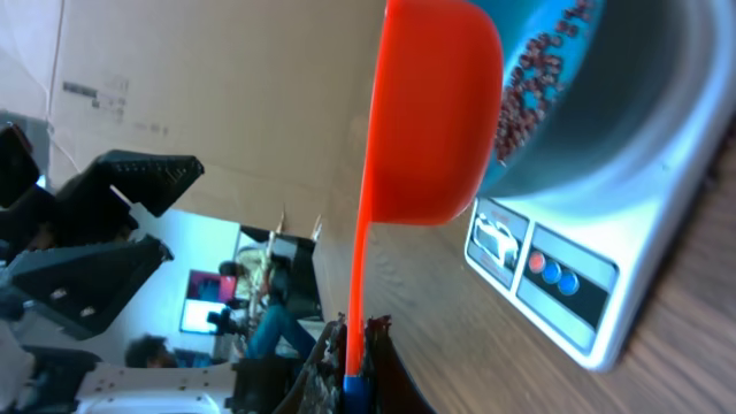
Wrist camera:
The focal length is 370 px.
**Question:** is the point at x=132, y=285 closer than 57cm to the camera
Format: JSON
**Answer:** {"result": true}

